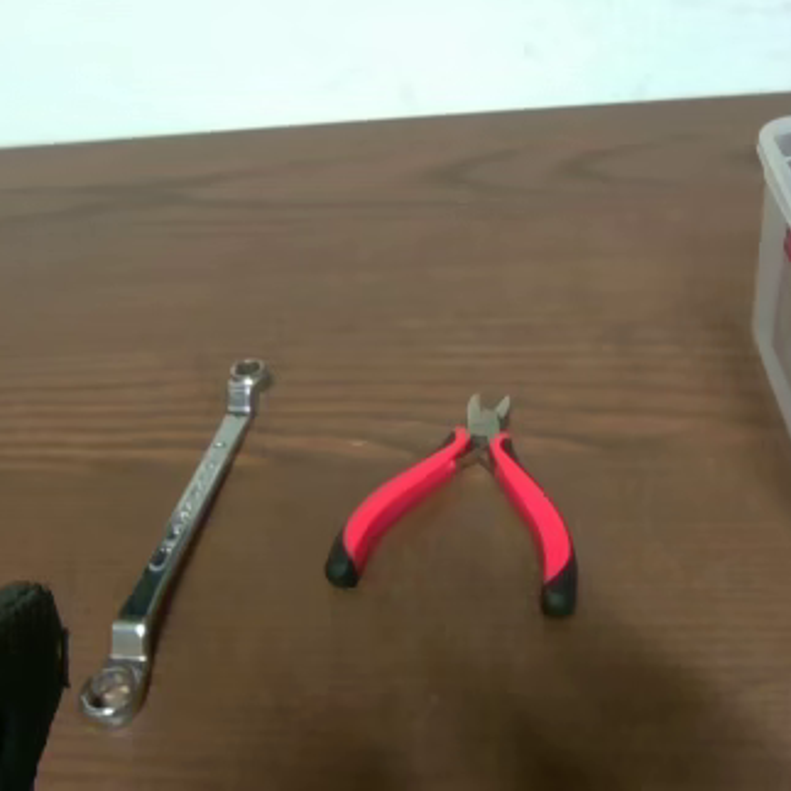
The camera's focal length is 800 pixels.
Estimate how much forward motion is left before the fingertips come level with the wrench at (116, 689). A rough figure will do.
110 millimeters
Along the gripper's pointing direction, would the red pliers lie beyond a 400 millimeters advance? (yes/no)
no
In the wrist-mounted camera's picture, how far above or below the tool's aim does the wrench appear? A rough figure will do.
down 138 millimeters
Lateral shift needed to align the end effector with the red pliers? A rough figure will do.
right 13 millimeters
